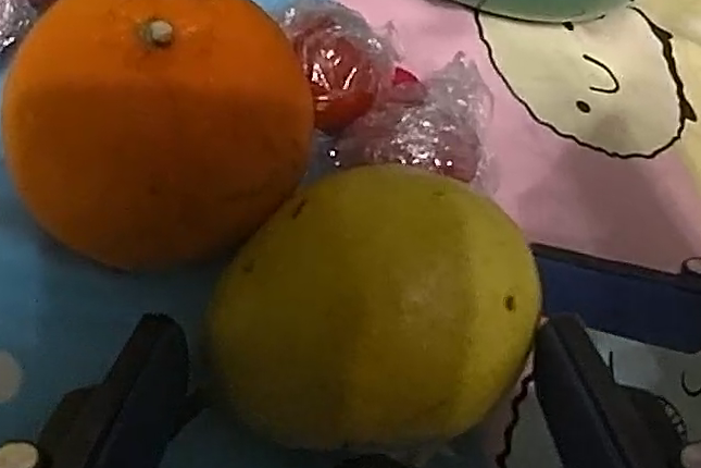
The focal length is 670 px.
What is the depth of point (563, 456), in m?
0.095
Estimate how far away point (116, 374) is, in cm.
9.3
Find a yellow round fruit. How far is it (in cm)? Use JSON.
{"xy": [377, 312], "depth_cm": 10.4}
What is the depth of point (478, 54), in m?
0.214
